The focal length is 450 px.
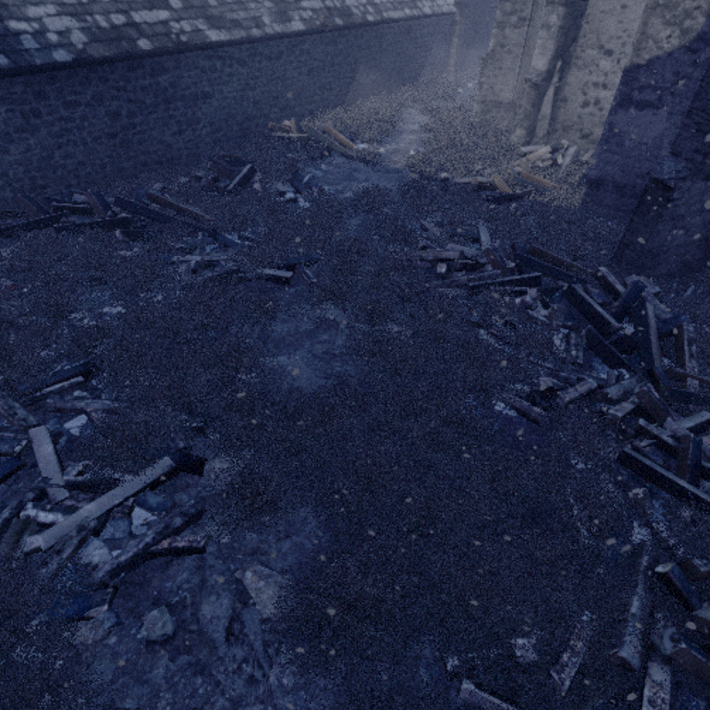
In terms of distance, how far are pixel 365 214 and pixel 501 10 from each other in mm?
10254

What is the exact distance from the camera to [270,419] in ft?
19.1

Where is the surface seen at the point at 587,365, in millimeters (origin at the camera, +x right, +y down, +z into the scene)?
(3793, 191, 7155)

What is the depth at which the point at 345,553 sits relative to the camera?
432 centimetres

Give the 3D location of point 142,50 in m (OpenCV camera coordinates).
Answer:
(-4.86, -6.97, 11.24)

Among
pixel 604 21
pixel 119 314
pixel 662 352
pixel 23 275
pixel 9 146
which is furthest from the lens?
pixel 604 21

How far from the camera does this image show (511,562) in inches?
169

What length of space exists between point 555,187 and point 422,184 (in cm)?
370

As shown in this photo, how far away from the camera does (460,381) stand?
6656mm

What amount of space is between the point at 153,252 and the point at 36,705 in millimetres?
7641

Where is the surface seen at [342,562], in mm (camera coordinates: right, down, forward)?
(-109, 2027, 4285)

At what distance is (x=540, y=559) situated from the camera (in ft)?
14.0

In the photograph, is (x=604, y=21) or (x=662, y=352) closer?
(x=662, y=352)

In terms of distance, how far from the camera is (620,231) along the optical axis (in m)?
10.4

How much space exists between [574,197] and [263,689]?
39.6 feet

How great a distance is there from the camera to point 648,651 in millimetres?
3673

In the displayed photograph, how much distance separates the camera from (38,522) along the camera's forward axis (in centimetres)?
495

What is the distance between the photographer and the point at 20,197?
33.4 feet

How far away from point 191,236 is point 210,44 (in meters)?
6.05

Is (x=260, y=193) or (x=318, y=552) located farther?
(x=260, y=193)

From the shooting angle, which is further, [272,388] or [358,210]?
[358,210]

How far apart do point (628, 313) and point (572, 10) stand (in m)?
9.96

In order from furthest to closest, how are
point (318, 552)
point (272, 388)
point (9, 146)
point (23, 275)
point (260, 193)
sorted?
point (260, 193), point (9, 146), point (23, 275), point (272, 388), point (318, 552)
